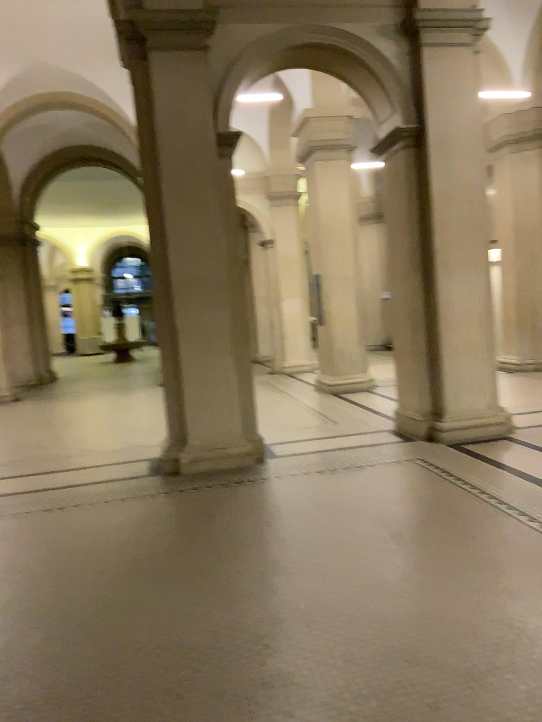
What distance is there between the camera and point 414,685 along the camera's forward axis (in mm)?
2289

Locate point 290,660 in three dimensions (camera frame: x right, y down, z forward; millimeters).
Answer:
(88, 1295, 2535)

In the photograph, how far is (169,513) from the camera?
15.0 feet

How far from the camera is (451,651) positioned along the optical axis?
8.17 ft

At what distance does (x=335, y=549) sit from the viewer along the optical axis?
3.64 metres

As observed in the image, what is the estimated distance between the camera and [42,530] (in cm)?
445

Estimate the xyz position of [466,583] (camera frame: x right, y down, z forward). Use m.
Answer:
(1.00, 1.18, 3.06)

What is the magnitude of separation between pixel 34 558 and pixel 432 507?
2.71 meters

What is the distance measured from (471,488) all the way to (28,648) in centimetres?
323

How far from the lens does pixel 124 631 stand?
2.87 m

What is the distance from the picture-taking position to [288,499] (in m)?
4.70

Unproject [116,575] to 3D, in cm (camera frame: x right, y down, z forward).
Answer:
(-91, 131, 354)

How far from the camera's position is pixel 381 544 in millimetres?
3664

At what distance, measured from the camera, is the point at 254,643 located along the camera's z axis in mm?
2686
